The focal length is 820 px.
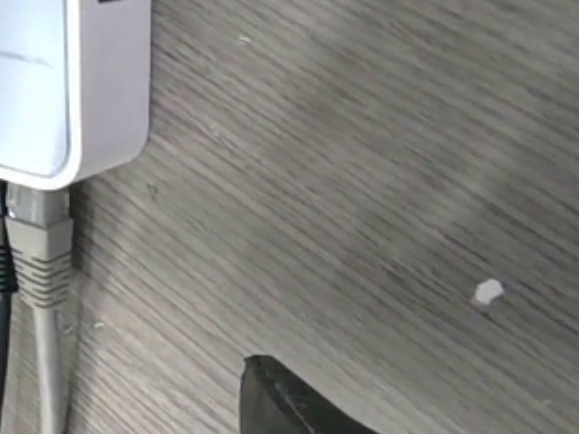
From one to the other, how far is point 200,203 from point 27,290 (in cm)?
4.8

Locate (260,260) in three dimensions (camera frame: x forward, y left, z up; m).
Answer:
(0.165, 0.006, -0.009)

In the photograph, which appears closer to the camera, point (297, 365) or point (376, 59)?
point (376, 59)

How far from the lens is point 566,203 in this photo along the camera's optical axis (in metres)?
0.14

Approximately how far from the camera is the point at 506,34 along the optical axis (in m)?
0.13

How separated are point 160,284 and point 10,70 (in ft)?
0.19

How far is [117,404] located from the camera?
197 millimetres

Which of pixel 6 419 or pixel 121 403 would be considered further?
pixel 6 419

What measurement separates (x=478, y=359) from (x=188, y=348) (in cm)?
6.3

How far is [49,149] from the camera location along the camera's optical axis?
153 millimetres

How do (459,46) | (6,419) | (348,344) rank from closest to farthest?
(459,46)
(348,344)
(6,419)

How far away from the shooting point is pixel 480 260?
0.14 meters

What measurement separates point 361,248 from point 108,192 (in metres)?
0.06

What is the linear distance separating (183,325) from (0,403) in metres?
0.06

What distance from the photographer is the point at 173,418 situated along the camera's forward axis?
7.45 inches

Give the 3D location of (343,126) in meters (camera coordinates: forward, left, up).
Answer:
(0.149, -0.008, 0.016)

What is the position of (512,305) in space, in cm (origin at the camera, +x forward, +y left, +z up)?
(14.5, -3.6, -1.5)

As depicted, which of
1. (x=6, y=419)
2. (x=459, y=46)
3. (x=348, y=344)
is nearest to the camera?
(x=459, y=46)

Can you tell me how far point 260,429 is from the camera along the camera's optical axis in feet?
0.40

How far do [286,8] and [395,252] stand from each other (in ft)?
0.15

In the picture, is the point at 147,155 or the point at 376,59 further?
the point at 147,155

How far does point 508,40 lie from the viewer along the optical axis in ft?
0.44

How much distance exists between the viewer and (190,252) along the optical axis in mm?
173
